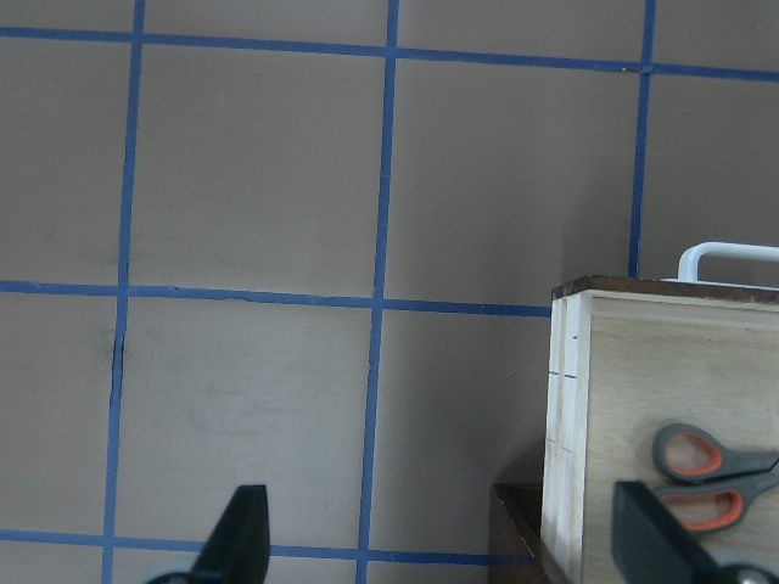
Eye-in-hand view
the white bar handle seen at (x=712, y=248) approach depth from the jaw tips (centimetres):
24.0
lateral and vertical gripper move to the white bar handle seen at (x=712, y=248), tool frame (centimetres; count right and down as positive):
21.1, -6.4
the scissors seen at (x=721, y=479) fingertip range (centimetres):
34.2
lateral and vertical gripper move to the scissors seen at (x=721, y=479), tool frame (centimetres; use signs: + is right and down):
22.5, 10.3
